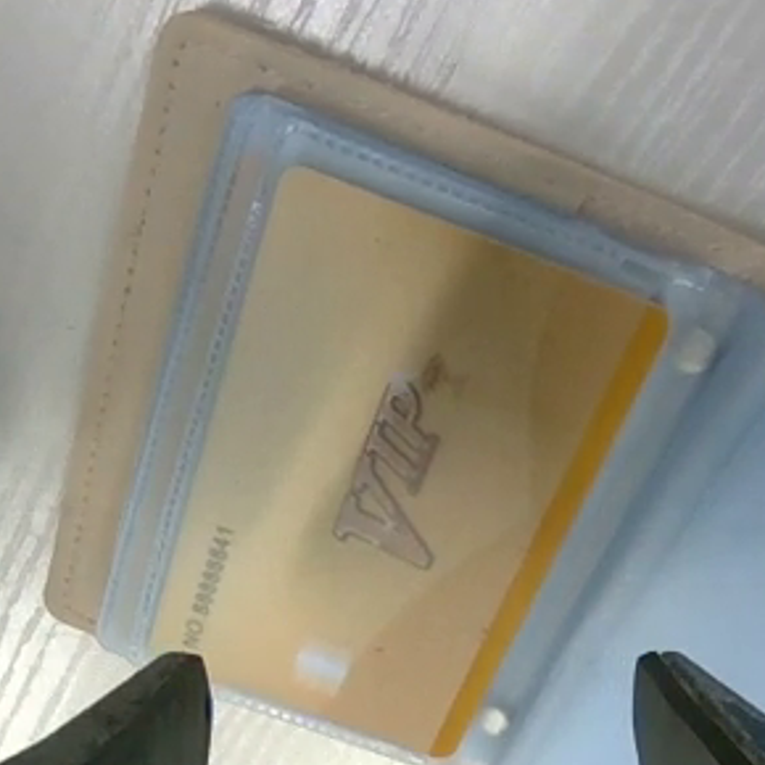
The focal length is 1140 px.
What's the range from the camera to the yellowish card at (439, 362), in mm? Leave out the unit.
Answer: 159
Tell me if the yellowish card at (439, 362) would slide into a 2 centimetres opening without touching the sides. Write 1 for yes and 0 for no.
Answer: 0
